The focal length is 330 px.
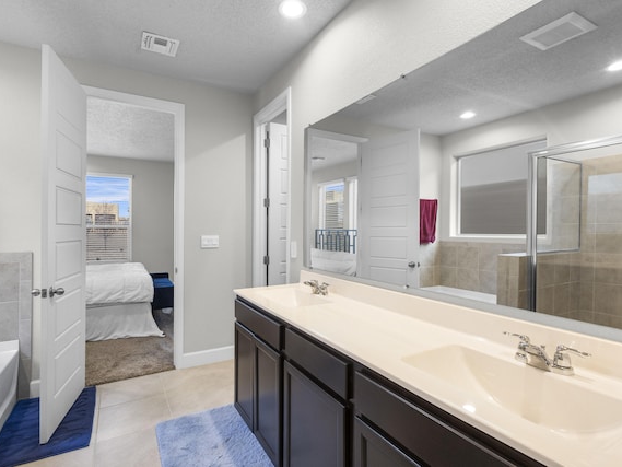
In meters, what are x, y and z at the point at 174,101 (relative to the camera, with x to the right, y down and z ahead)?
(-1.24, -1.19, 2.97)

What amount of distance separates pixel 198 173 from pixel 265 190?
645 millimetres

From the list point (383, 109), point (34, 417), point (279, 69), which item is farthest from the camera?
point (279, 69)

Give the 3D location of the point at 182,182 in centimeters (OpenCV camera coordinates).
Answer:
(-118, -47, 300)

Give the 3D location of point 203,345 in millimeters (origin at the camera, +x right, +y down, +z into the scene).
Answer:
(-1023, 1062, 3143)

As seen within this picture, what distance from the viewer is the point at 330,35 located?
2.16 metres

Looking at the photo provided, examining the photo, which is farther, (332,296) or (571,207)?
(332,296)

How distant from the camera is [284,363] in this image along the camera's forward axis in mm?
1559

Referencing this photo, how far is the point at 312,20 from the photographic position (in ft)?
7.06

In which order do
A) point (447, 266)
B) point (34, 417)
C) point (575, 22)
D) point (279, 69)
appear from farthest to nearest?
point (279, 69), point (34, 417), point (447, 266), point (575, 22)

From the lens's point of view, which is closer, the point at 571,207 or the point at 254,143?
the point at 571,207

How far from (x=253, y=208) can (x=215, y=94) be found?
3.74ft

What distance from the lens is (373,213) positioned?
1.89 m

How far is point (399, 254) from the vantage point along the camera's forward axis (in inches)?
67.5

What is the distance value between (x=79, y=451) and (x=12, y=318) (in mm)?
1188

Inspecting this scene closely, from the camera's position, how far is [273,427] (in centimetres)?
167

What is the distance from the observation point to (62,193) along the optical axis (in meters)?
2.07

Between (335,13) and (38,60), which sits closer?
(335,13)

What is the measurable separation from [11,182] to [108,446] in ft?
6.46

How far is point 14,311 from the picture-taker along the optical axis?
2394 millimetres

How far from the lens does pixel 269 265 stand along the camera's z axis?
329 cm

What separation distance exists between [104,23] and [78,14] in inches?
5.7

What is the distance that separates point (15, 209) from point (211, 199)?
1.45 m
